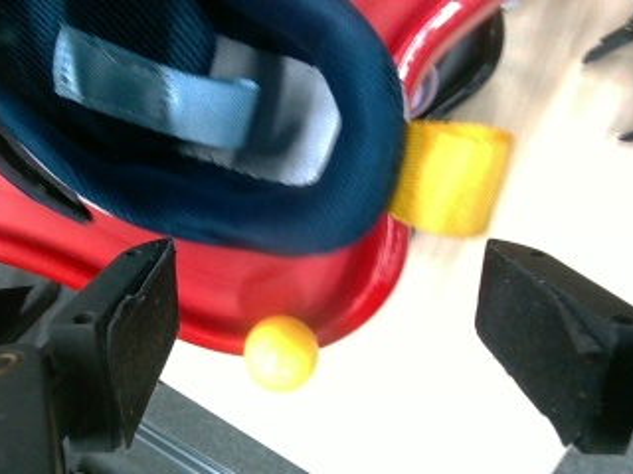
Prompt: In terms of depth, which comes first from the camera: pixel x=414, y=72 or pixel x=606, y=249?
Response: I'd say pixel x=414, y=72.

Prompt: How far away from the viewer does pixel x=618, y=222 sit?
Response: Maybe 44.9cm.

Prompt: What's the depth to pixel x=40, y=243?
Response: Depth: 17.8cm.

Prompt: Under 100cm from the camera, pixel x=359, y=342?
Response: yes

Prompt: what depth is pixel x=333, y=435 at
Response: Pixel x=333, y=435 sits about 53.8cm away.

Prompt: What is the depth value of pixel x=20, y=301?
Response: I'd say 133.2cm.

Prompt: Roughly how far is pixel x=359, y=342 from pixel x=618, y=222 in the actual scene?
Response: It comes to 29.6cm.

